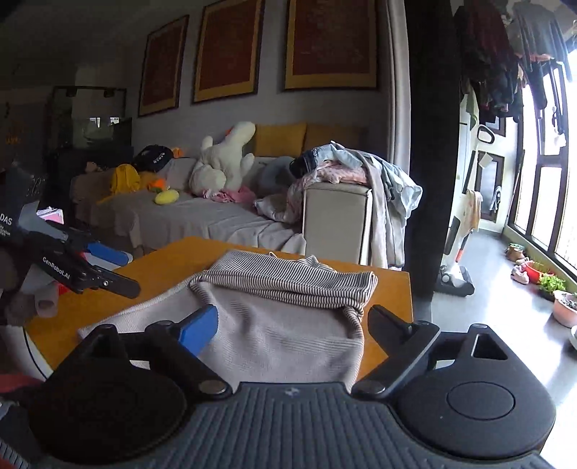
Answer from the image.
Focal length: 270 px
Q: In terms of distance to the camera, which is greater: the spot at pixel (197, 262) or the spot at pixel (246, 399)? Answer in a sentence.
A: The spot at pixel (197, 262), it's more distant.
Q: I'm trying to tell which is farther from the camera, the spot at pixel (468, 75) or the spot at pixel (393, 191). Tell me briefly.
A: The spot at pixel (468, 75), by depth.
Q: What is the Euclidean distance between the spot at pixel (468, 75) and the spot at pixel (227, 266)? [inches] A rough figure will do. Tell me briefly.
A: approx 84 inches
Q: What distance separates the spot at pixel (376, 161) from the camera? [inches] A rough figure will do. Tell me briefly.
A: Estimated at 40 inches.
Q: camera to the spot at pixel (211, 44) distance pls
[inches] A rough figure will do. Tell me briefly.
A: Somewhere near 72 inches.
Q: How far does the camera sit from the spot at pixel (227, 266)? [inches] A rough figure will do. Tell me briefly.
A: Approximately 19 inches.
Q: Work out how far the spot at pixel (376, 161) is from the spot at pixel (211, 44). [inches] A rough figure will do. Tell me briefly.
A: Approximately 78 inches.
